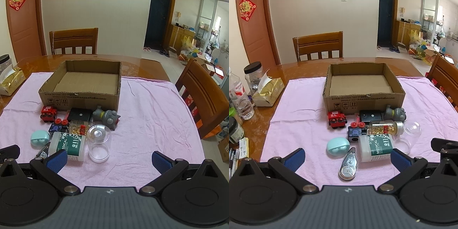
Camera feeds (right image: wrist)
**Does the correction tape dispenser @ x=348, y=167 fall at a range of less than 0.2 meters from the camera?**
No

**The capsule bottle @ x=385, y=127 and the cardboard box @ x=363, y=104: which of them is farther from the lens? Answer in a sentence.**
In terms of distance to the camera, between the capsule bottle @ x=385, y=127 and the cardboard box @ x=363, y=104 the larger belongs to the cardboard box.

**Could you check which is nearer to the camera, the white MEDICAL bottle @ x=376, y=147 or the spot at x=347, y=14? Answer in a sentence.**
In the comparison between the white MEDICAL bottle @ x=376, y=147 and the spot at x=347, y=14, the closer to the camera is the white MEDICAL bottle @ x=376, y=147.

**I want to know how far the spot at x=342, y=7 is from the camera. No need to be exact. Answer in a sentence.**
The estimated depth of the spot at x=342, y=7 from the camera is 152 centimeters.

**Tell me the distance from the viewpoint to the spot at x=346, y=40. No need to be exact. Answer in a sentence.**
The distance between the lens and the spot at x=346, y=40 is 196 centimeters.

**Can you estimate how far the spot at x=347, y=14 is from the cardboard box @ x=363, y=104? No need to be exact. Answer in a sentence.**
The Euclidean distance from the cardboard box @ x=363, y=104 to the spot at x=347, y=14 measures 197 centimeters.

